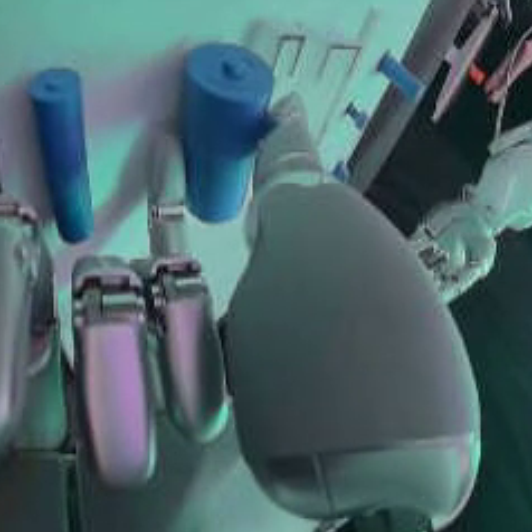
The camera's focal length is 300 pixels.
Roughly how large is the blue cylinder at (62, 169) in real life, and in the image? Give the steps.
Real size: about 4.9 cm
Opposite edges: (54, 69), (69, 243)
Size in pixels = sqrt((69 - 54)^2 + (243 - 69)^2) = 175 px
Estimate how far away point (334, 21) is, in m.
0.160
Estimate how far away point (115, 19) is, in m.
0.081
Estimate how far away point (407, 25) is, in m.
0.251
